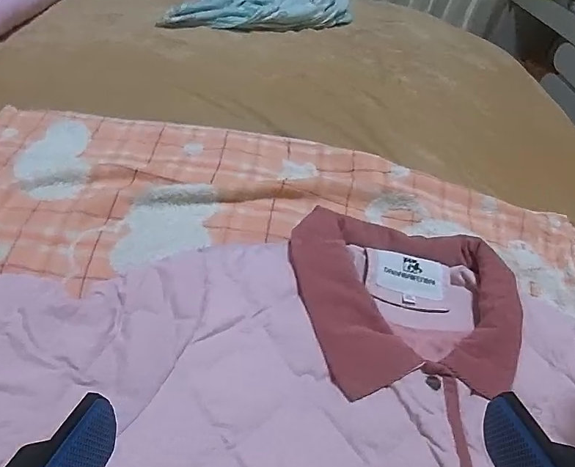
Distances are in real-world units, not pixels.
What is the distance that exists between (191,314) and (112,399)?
9.2 centimetres

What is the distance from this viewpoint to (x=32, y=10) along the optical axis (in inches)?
29.50

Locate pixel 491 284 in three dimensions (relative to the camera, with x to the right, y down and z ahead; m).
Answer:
(0.204, 0.048, 0.417)

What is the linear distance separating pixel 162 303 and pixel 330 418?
15.2 cm

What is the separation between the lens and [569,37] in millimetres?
1800

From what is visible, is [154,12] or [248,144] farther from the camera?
[154,12]

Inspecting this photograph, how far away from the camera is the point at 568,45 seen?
5.907ft

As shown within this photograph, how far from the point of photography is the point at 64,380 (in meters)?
0.26

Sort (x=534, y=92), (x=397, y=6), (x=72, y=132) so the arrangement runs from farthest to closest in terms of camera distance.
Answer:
(x=397, y=6)
(x=534, y=92)
(x=72, y=132)

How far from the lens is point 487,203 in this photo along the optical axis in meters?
0.56

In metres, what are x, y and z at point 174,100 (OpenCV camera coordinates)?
(-0.158, -0.188, 0.604)

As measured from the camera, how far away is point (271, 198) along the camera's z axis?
0.49m

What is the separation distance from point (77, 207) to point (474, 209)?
1.530 feet

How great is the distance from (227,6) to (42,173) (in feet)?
2.01

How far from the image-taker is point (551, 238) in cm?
54.2

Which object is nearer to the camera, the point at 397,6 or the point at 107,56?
the point at 107,56

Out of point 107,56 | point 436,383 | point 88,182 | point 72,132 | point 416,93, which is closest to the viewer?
point 436,383

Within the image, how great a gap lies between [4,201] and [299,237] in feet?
1.00

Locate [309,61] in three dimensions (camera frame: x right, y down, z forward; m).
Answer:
(0.039, -0.325, 0.807)

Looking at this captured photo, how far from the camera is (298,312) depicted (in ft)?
1.18

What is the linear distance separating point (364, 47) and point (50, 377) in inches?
36.59

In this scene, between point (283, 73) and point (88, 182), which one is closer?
point (88, 182)

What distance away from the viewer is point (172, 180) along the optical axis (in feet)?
1.54
